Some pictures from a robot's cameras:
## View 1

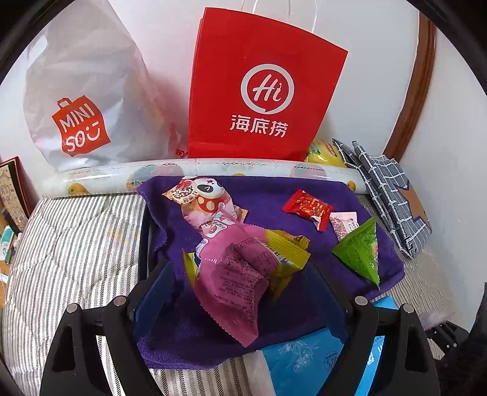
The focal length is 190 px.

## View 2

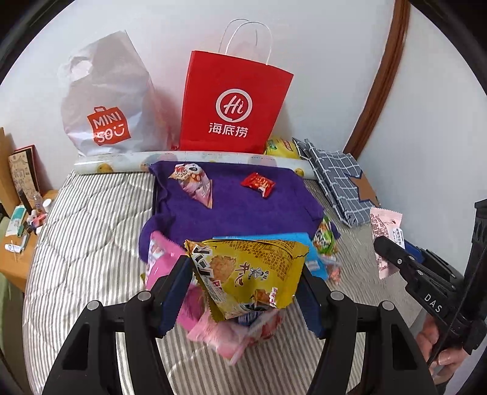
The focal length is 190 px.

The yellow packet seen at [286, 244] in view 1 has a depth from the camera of 6.1 in.
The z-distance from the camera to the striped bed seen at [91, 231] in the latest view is 9.6 in.
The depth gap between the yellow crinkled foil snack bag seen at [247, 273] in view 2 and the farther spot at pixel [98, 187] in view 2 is 8.2 in.
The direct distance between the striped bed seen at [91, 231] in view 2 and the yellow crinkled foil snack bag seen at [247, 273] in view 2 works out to 11.6 in.
